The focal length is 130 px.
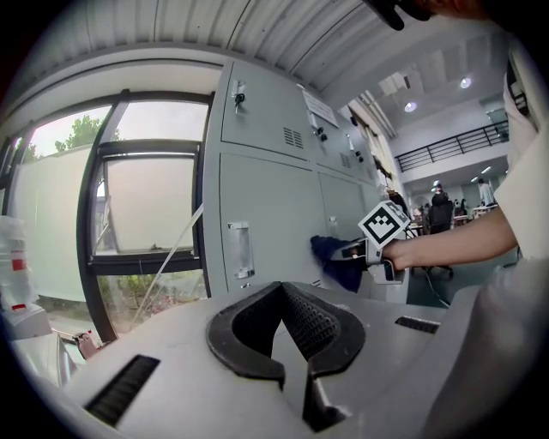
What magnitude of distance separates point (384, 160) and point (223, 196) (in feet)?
20.628

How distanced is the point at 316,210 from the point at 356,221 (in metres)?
0.242

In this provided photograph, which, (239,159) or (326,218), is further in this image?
(326,218)

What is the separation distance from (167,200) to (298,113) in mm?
995

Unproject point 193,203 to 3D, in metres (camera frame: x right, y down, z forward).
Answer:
(-0.575, -0.105, 0.801)

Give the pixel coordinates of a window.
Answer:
[145,207]

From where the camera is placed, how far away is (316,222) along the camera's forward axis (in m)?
0.354

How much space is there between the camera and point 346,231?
42.9 centimetres

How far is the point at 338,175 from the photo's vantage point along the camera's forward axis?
0.453m

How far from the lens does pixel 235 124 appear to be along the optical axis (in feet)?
0.875

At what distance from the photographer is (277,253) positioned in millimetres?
279

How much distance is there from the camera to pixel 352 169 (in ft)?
1.755

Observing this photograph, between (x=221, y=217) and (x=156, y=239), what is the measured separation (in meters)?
0.929

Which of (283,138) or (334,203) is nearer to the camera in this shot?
(283,138)

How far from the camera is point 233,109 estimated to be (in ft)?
0.881

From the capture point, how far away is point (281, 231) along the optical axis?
0.957 ft

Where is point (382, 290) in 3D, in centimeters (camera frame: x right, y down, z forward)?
(62.3, 42.5, 58.5)

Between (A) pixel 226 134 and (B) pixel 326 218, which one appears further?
(B) pixel 326 218

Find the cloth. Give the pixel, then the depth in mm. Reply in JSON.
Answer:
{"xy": [331, 264], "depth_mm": 306}
